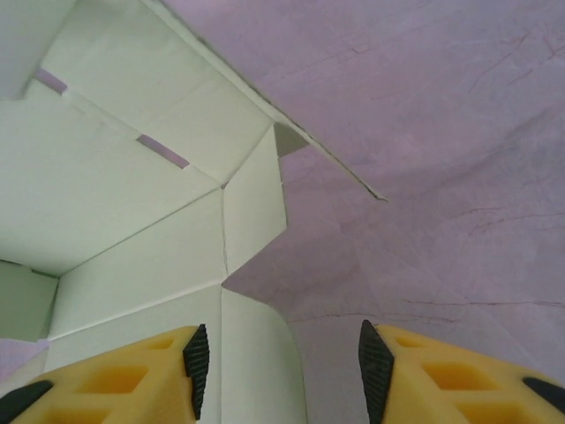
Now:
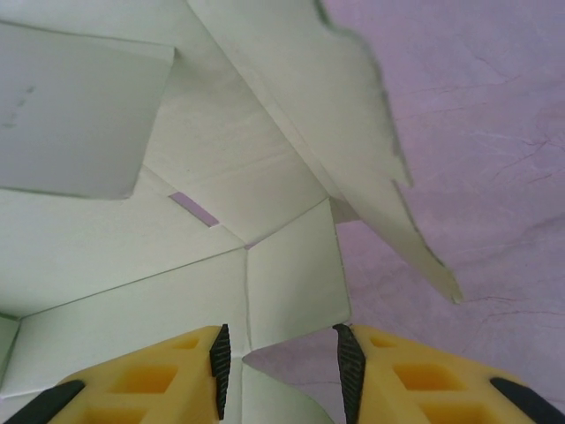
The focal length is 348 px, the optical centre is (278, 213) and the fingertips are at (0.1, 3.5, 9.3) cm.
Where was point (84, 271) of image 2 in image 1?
[91, 224]
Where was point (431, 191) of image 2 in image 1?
[410, 113]
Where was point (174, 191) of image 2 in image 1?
[138, 133]
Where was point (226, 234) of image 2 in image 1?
[200, 175]
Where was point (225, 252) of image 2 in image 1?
[206, 193]
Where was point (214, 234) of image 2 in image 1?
[190, 176]
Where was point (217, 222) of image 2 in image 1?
[187, 162]
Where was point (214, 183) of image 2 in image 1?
[167, 120]
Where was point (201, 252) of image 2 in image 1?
[185, 195]
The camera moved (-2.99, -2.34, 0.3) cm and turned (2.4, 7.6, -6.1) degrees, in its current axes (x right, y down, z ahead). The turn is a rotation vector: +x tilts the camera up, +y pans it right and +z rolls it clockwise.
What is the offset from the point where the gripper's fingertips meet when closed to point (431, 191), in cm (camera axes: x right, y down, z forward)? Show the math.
In image 1: (410, 113)
Lens distortion: small
Corrected for the turn = (410, 113) rotated by (-2.4, -7.6, 6.1) degrees = (367, 144)
Disparity in x = 367 − 431 = -64 px
Pixels from centre = 367 − 278 = 89 px
Depth = (focal length × move right − pixels from centre × move ahead) ÷ disparity = (348 × (-2.99) − 89 × 0.3) ÷ (-64) = (-1040.52 − 26.7) ÷ (-64) = -1067.22 ÷ (-64) = 16.7 cm
Right of the camera = (x − centre x) × depth ÷ focal length = (431 − 278) × 16.7 ÷ 348 = 7.3 cm
Down from the camera = (y − centre y) × depth ÷ focal length = (191 − 213) × 16.7 ÷ 348 = -1.1 cm
Offset = (right, down, depth) − fingertips = (7.3, -1.1, 16.7) − (0.1, 3.5, 9.3) = (7.2, -4.6, 7.4) cm
Between the fingers? no
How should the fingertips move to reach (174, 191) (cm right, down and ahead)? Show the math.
In image 1: (138, 133)
Lens distortion: small
Corrected for the turn = (138, 133) rotated by (-2.4, -7.6, 6.1) degrees = (92, 126)
Disparity in x = 92 − 174 = -82 px
Pixels from centre = 92 − 278 = -186 px
Depth = (focal length × move right − pixels from centre × move ahead) ÷ disparity = (348 × (-2.99) − (-186) × 0.3) ÷ (-82) = (-1040.52 − (-55.8)) ÷ (-82) = -984.72 ÷ (-82) = 12.0 cm
Right of the camera = (x − centre x) × depth ÷ focal length = (174 − 278) × 12.0 ÷ 348 = -3.6 cm
Down from the camera = (y − centre y) × depth ÷ focal length = (191 − 213) × 12.0 ÷ 348 = -0.8 cm
Offset = (right, down, depth) − fingertips = (-3.6, -0.8, 12.0) − (0.1, 3.5, 9.3) = (-3.7, -4.3, 2.7) cm
Between the fingers? no
